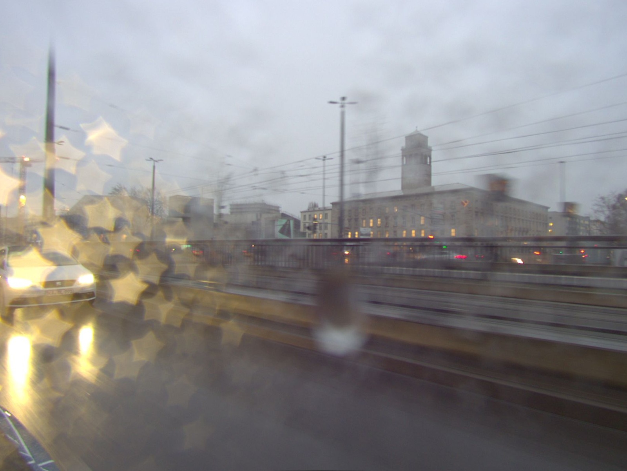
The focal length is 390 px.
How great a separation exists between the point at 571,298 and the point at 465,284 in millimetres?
2331

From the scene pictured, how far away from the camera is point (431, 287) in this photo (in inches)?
425

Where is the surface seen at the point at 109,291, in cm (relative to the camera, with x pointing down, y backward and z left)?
(159, -1173, 603)

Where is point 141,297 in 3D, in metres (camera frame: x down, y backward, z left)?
(1.51, -9.97, 4.33)

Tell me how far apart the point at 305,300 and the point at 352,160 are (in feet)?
19.7

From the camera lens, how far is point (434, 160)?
45.0 metres

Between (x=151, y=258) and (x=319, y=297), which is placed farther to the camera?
(x=319, y=297)

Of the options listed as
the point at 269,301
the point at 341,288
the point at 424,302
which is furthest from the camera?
the point at 269,301

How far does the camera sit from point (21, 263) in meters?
9.36

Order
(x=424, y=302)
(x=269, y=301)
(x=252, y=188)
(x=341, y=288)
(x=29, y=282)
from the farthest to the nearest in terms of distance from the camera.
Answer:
(x=252, y=188), (x=269, y=301), (x=341, y=288), (x=424, y=302), (x=29, y=282)

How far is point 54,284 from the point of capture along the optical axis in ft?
31.2

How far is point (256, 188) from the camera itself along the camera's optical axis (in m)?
29.5

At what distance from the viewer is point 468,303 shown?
1004 centimetres

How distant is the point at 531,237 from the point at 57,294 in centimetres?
8410

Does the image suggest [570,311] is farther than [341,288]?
No

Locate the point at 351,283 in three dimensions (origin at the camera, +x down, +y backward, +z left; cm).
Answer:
(152, -1287, -128)

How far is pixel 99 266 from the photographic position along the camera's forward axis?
43.1ft

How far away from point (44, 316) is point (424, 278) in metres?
10.8

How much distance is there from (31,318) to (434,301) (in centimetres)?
990

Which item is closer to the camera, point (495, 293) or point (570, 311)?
point (570, 311)

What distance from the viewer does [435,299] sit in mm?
10692

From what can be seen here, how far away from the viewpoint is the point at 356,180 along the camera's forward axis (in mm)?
14052

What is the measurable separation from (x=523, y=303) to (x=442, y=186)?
38820mm
